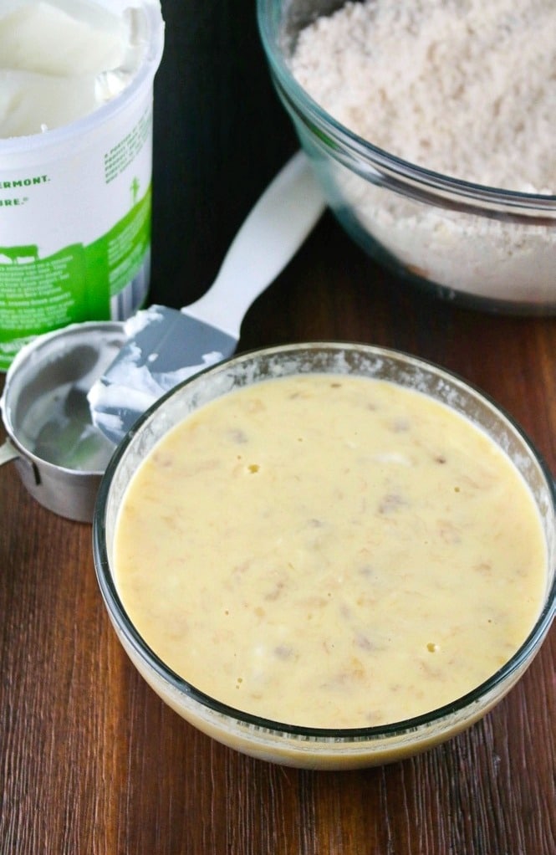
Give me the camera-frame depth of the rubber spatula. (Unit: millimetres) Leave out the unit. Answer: 858
